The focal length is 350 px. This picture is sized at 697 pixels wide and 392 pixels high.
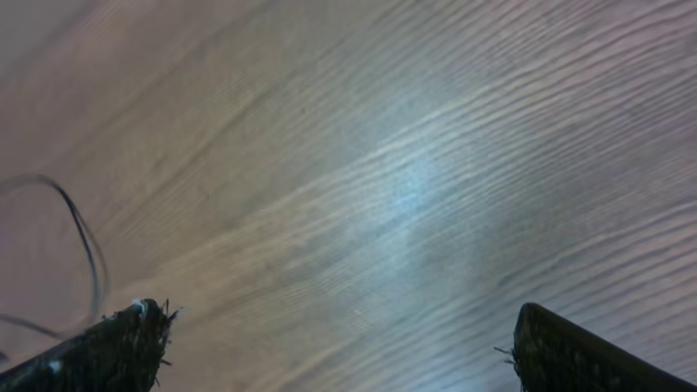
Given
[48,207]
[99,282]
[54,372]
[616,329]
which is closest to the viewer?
[54,372]

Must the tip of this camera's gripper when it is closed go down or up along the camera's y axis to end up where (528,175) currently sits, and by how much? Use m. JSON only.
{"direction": "up", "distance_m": 0.052}

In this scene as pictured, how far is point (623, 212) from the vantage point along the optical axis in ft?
0.96

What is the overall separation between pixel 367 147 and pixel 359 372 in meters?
0.23

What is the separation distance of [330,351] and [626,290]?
0.895 ft

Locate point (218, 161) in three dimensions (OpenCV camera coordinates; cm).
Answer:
(-14.8, -3.8, 41.1)

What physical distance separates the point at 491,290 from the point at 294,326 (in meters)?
0.20

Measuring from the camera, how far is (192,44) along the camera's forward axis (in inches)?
16.80

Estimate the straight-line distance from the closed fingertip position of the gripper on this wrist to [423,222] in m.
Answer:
0.26

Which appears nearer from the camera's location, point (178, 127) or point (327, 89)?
point (327, 89)

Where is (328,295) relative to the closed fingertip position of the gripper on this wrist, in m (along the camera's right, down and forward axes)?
(-0.017, 0.070, 0.272)

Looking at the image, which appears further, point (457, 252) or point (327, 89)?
point (327, 89)

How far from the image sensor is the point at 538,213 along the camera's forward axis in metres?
0.31

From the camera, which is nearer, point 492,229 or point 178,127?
point 492,229

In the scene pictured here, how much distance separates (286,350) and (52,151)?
1.420 feet

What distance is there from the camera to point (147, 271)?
0.44 meters

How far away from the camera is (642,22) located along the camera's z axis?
29.2 centimetres

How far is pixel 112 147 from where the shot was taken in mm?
461

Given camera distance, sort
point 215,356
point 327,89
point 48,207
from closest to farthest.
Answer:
point 327,89, point 215,356, point 48,207

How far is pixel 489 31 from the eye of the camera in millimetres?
327

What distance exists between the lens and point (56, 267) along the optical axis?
48.5 cm

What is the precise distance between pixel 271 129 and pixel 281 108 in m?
0.03

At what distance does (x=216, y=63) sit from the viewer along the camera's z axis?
1.364 feet

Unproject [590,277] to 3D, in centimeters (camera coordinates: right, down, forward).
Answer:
(20.9, 7.0, 29.8)

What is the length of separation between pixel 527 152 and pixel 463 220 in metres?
0.08

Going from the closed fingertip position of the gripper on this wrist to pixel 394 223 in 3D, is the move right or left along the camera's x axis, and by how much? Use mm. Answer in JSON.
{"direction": "right", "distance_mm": 49}

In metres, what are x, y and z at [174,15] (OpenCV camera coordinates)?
(-0.212, -0.223, 0.436)
